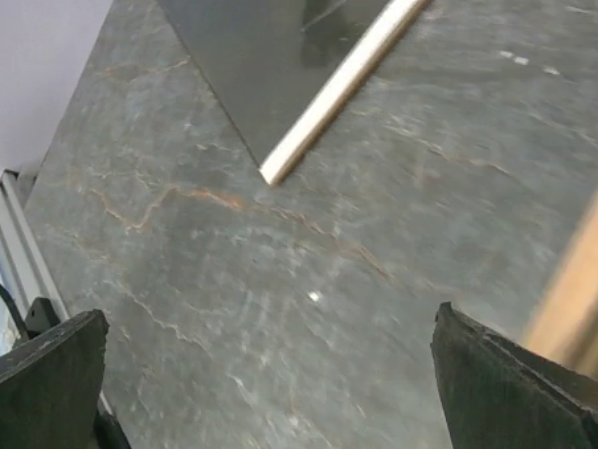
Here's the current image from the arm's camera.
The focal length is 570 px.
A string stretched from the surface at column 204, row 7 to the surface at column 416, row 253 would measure 24.6 cm.
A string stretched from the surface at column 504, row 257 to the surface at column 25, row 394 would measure 17.0 cm.
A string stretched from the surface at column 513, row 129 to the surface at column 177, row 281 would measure 21.3 cm.
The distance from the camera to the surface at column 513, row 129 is 22.2 cm.
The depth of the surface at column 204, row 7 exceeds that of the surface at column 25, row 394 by 29.3 cm.
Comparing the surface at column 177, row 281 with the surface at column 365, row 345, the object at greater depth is the surface at column 177, row 281.
